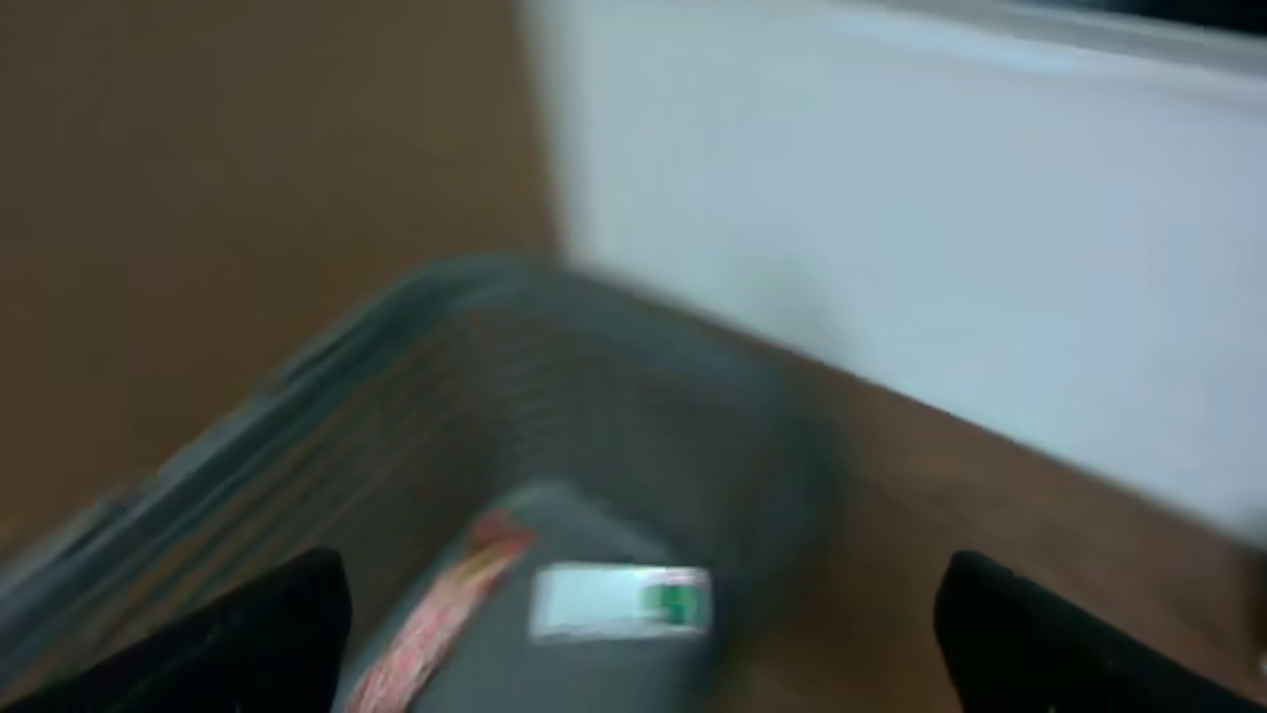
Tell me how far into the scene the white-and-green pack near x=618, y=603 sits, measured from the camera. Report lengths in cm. approx. 51.1 cm
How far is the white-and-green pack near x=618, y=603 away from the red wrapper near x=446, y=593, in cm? approx. 14.2 cm
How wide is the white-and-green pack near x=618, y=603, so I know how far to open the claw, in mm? approx. 58 mm
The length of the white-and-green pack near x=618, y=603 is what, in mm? approx. 147 mm
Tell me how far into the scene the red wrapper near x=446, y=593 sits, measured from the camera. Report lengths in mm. approx. 525 mm
